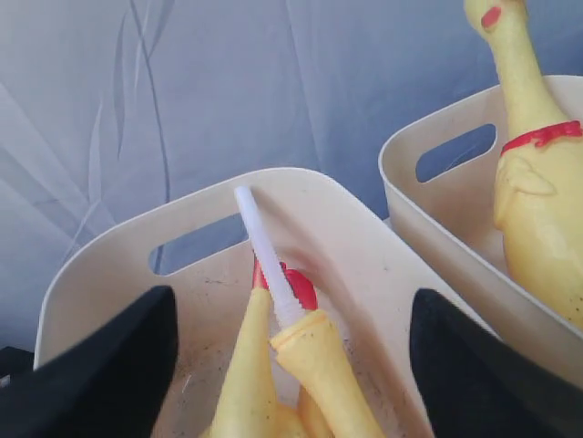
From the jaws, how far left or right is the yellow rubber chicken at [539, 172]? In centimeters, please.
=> right by 15.4 centimeters
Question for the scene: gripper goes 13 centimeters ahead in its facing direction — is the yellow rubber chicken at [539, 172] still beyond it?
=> yes
